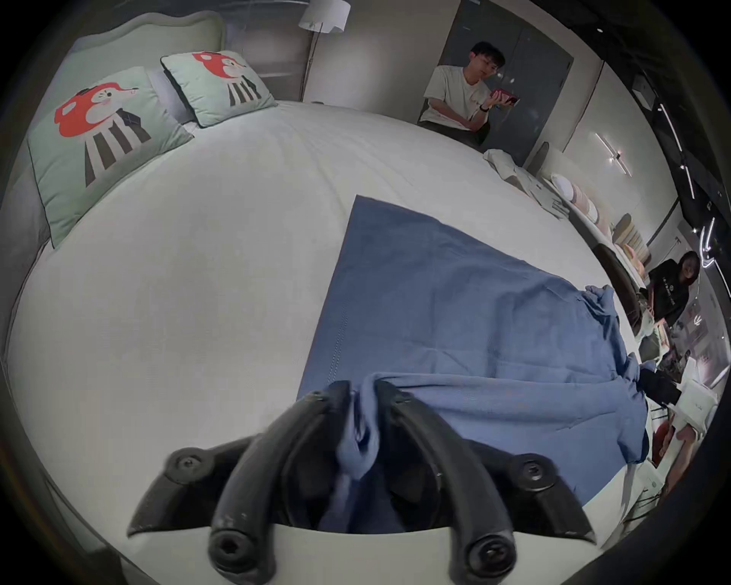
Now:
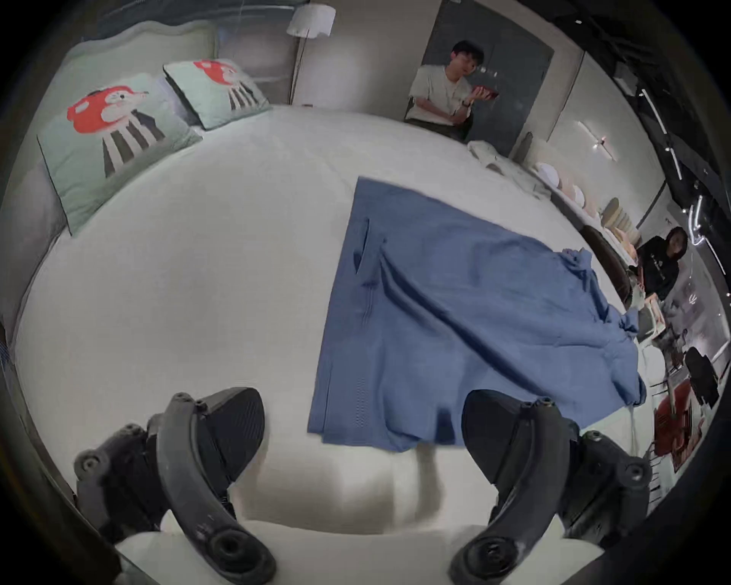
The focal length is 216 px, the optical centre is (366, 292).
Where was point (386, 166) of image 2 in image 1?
[394, 178]
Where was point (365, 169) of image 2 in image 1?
[367, 180]
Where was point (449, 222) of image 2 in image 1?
[465, 260]
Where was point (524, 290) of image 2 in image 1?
[545, 353]
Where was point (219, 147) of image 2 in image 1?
[212, 149]
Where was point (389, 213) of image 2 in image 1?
[391, 249]
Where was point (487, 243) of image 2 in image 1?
[509, 289]
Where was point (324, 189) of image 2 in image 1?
[312, 210]
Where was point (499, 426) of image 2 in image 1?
on the gripper
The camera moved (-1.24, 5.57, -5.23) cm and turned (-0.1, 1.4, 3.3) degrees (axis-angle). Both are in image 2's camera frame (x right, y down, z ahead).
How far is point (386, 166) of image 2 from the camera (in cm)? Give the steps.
Same point in image 1: (394, 178)
Lens distortion: too large to triangulate
Depth ≈ 37.4 cm
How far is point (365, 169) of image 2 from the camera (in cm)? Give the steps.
Same point in image 1: (367, 180)
Lens distortion: too large to triangulate
Depth ≈ 34.2 cm
